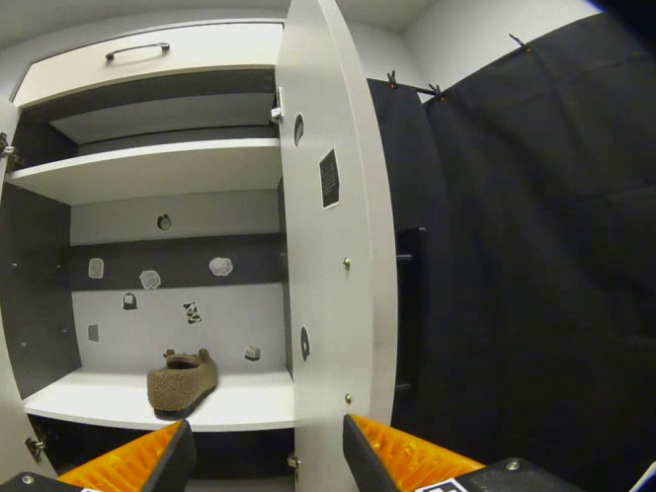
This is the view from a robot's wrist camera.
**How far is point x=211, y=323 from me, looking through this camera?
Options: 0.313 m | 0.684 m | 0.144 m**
0.684 m

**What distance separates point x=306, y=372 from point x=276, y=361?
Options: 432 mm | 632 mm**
432 mm

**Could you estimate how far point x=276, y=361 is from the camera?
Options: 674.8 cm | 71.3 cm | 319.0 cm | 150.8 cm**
71.3 cm

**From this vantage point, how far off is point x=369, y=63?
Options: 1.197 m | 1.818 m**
1.197 m

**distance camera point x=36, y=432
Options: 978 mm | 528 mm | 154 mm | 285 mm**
285 mm

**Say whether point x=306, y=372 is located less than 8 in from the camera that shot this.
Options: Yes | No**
No

